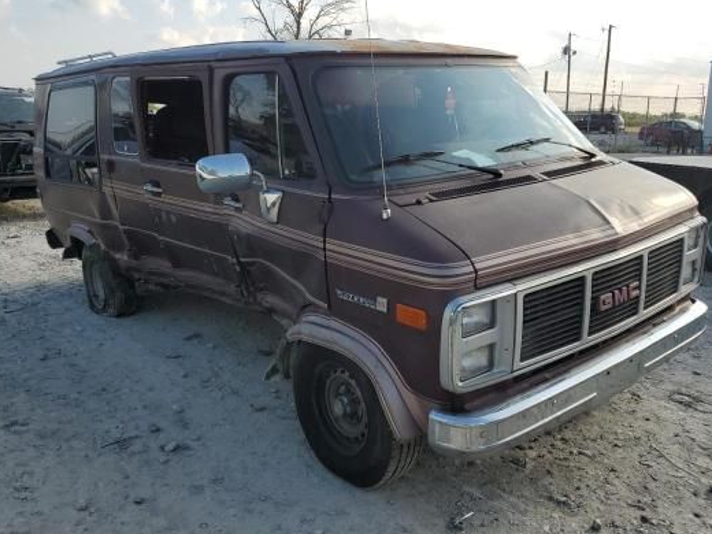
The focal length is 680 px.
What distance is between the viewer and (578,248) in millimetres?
3081

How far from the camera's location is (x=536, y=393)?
296 centimetres

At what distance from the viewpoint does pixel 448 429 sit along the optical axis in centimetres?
281

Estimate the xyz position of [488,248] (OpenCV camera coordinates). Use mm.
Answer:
(561, -78, 2886)

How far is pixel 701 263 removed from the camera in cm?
402

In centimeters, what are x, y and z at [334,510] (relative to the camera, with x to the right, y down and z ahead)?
(-11, 121, 336)

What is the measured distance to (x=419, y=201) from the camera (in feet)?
10.5

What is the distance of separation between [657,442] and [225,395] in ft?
9.04

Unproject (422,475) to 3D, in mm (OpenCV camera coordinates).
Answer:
(358, 1125, 3635)

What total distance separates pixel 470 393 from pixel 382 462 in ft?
2.12

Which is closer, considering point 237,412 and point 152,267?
point 237,412

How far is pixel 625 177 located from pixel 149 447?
3190mm

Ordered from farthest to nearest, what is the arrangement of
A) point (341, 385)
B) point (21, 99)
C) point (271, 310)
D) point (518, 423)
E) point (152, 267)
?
1. point (21, 99)
2. point (152, 267)
3. point (271, 310)
4. point (341, 385)
5. point (518, 423)

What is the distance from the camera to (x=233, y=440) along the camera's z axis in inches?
160

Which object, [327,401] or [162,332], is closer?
[327,401]

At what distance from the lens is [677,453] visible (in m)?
3.76

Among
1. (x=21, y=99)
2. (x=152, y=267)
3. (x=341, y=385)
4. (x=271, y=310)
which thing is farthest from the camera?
(x=21, y=99)

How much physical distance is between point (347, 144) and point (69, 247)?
416 cm

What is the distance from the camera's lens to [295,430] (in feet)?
13.6

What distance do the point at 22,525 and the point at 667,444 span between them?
345cm

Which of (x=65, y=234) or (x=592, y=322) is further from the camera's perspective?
(x=65, y=234)

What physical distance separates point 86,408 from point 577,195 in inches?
132

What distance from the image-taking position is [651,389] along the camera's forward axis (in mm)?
4522
